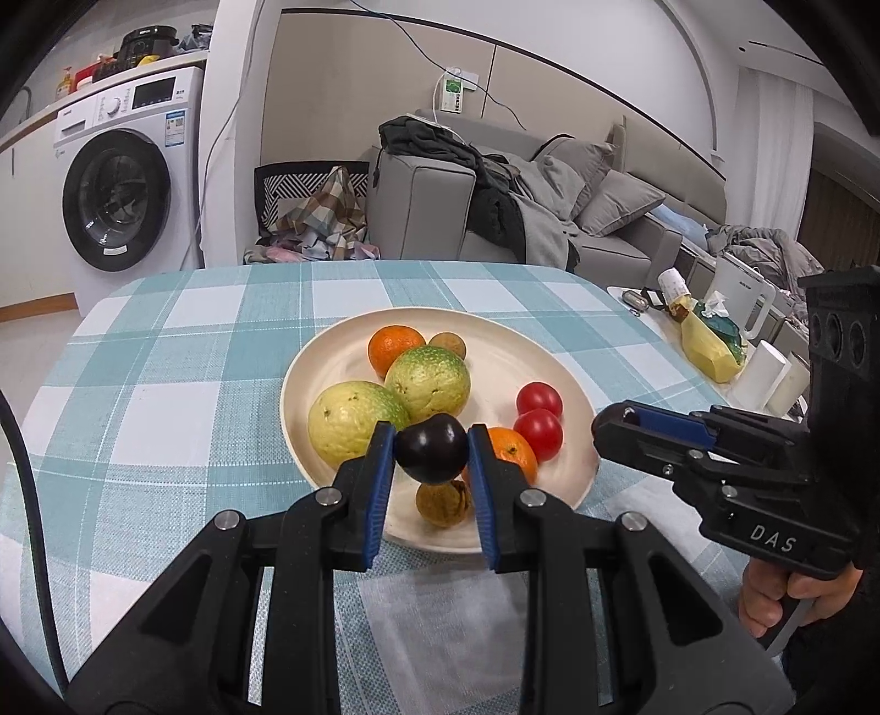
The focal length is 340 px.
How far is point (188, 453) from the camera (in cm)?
15.4
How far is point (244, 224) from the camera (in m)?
1.056
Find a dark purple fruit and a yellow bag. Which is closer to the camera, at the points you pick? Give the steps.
Dark purple fruit: at (432, 447), depth ≈ 10.9 cm
Yellow bag: at (707, 351), depth ≈ 47.1 cm
Depths: 10.9 < 47.1
Answer: dark purple fruit
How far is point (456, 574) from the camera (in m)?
0.134
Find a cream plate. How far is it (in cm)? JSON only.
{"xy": [502, 361], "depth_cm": 26.6}
